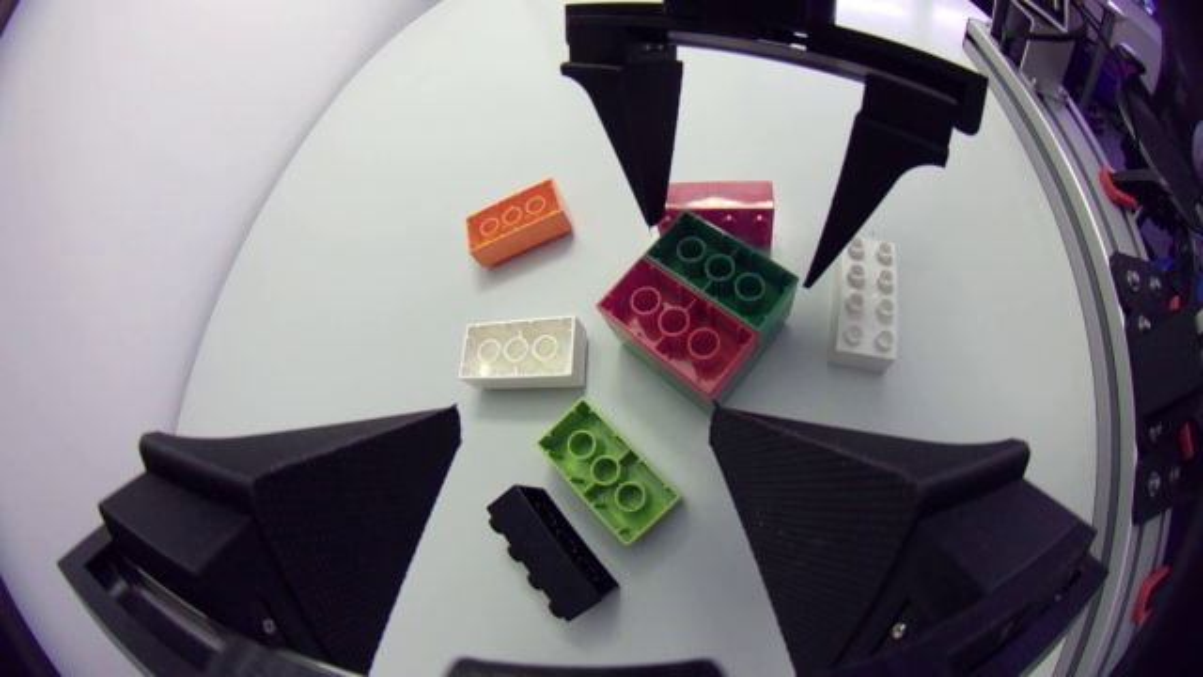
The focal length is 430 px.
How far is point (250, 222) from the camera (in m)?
0.481
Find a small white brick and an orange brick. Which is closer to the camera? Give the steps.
Small white brick: at (523, 352), depth ≈ 21.4 cm
Orange brick: at (517, 219), depth ≈ 25.4 cm
Compare the depths: 21.4 < 25.4
Closer: small white brick
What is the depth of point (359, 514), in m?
0.061
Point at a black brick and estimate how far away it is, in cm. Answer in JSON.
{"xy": [549, 551], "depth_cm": 15.4}
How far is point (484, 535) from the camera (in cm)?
19.4
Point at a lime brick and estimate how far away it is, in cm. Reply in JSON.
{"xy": [606, 472], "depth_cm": 17.8}
